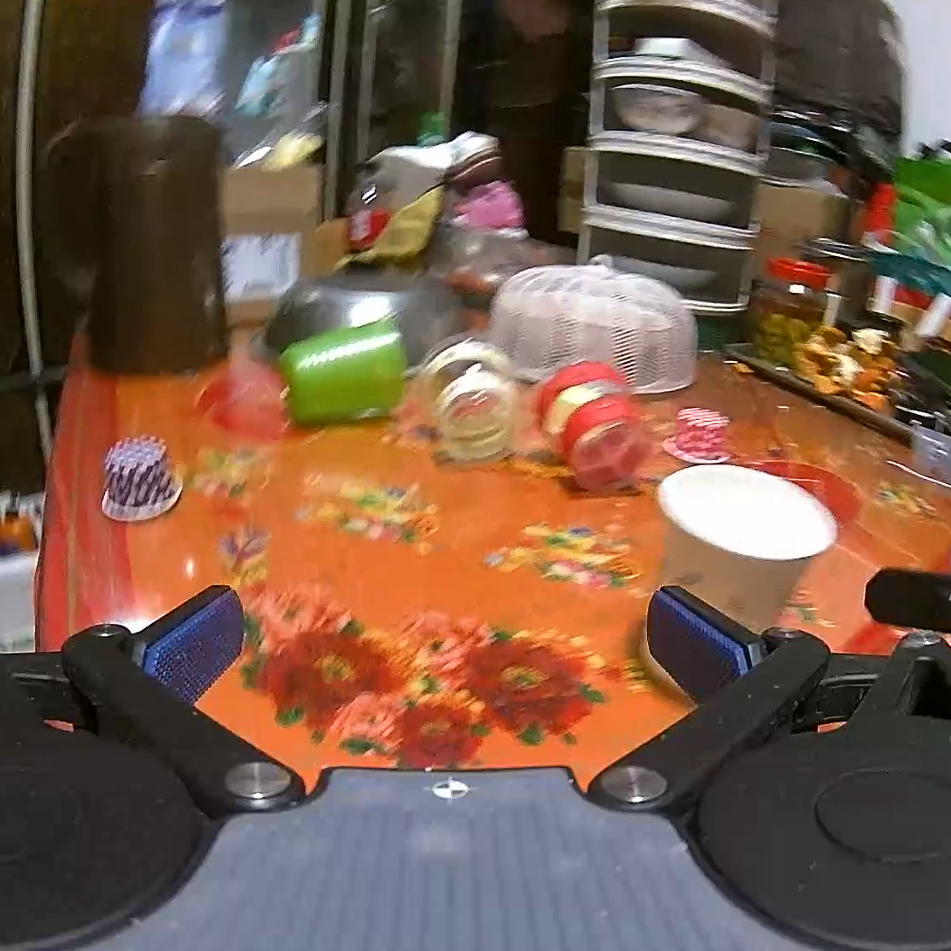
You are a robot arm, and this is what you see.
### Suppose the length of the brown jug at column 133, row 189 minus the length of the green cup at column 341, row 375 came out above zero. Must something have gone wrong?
no

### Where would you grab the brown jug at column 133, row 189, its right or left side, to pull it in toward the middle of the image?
right

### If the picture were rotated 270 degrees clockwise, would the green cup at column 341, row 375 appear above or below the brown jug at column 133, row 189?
above

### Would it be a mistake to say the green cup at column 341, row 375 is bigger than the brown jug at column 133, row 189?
yes

